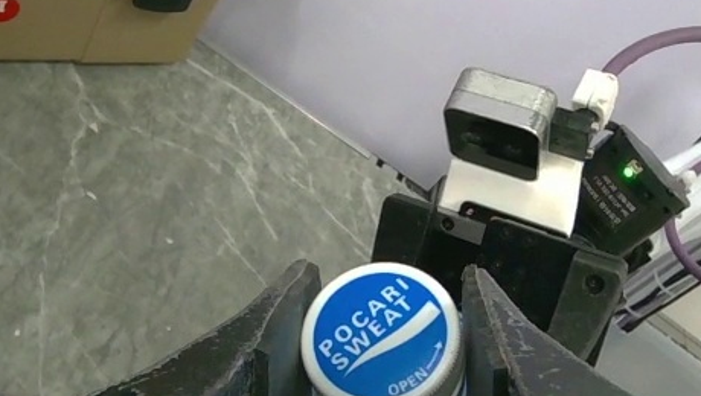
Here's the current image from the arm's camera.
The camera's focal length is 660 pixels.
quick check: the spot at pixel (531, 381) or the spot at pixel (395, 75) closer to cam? the spot at pixel (531, 381)
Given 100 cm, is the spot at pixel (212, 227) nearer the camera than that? yes
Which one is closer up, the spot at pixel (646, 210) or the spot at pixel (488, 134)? the spot at pixel (488, 134)
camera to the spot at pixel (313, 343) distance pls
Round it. 12 cm
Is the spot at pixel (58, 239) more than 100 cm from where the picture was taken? no
